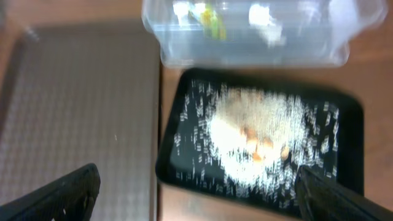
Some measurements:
the black tray at pixel (178, 147) breadth: 0.197 m
length (the black tray at pixel (178, 147)): 0.283 m
the black tray at pixel (178, 147) camera distance: 0.321 m
real distance the snack wrapper at pixel (208, 15) to the black tray at pixel (178, 147): 0.256 m
